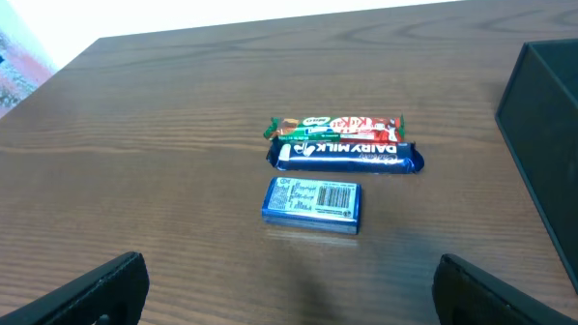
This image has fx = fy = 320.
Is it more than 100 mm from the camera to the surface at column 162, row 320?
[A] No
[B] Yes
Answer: [B] Yes
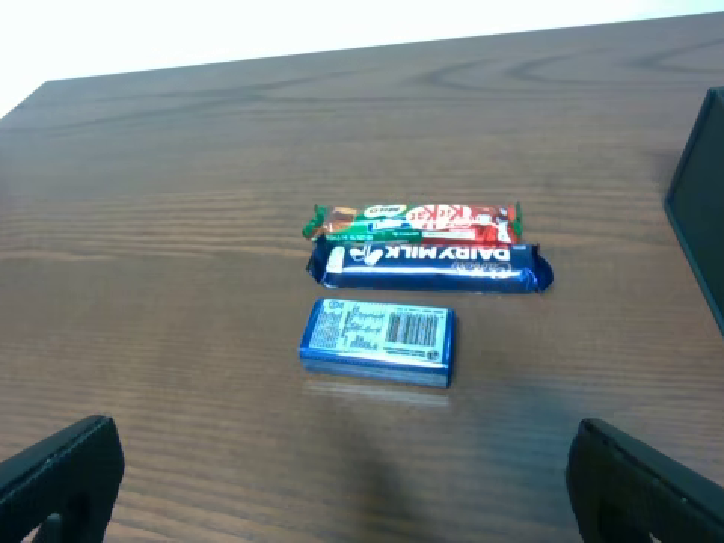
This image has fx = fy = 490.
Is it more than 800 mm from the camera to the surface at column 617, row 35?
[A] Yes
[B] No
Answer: [B] No
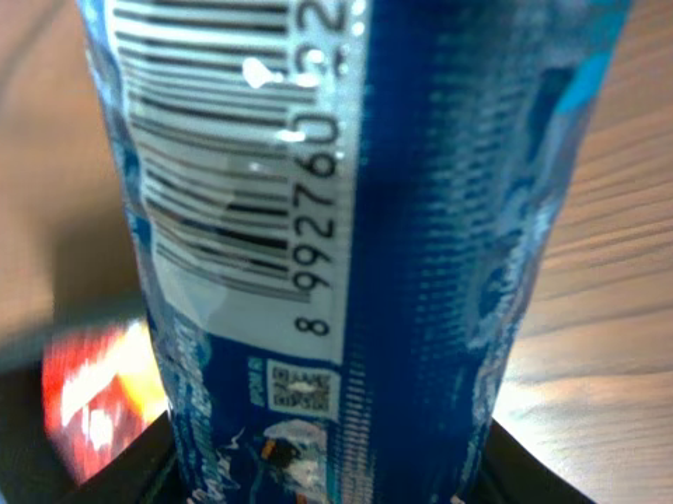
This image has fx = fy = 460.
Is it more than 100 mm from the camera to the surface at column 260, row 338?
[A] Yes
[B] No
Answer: [B] No
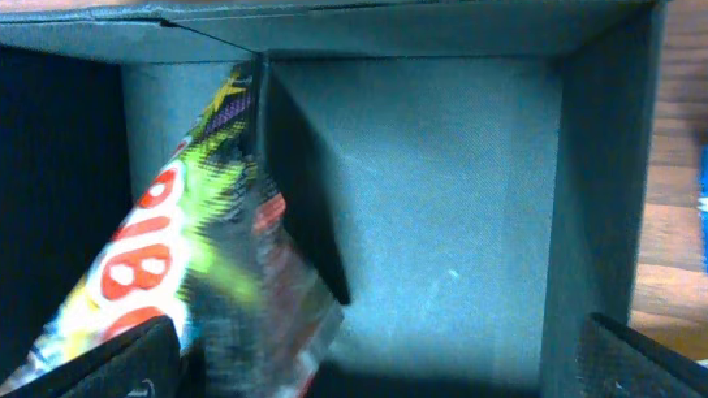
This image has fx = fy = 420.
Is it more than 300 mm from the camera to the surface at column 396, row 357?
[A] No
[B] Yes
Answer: [A] No
